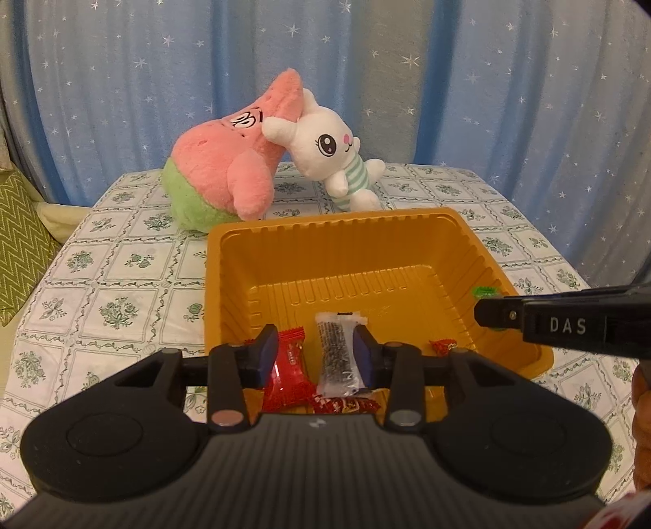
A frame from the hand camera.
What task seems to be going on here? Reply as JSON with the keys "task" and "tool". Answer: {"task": "picking up or placing small packets", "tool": "black two-fingered gripper"}
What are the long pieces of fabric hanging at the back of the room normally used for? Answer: They are curtains, normally used to cover a window and block light or give privacy.
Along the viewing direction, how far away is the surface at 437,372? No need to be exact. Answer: Roughly 9 centimeters from the viewpoint.
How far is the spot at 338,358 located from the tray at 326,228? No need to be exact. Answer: About 13 centimeters.
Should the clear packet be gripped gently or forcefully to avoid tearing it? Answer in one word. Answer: Gently
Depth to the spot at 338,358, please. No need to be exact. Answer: That's 23 centimeters.
